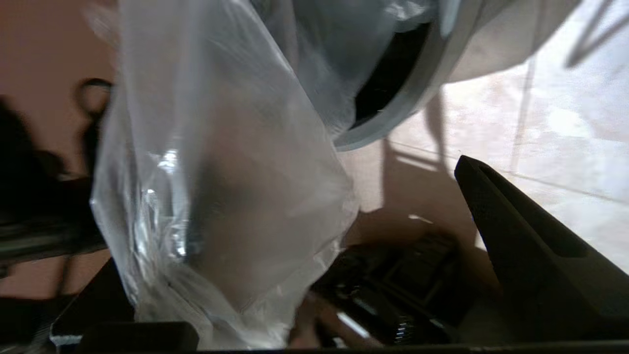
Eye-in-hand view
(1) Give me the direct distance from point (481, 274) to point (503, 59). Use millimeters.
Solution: ~390 mm
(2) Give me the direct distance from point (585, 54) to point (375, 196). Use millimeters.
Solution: ~433 mm
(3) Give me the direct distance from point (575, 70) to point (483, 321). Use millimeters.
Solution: ~391 mm
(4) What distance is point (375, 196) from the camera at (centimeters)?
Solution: Maybe 69.4 cm.
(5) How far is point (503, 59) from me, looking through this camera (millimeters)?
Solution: I'd say 376 mm.
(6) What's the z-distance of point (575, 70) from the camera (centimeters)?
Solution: Roughly 33.3 cm.
